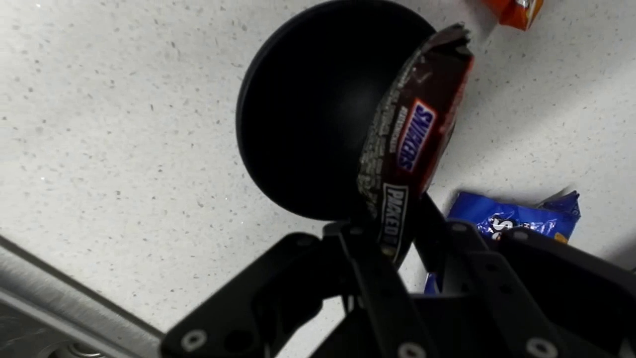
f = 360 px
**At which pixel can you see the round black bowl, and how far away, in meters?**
307,114, 0.202 metres

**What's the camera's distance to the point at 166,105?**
0.213 metres

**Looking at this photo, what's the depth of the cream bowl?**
This photo doesn't show any cream bowl.

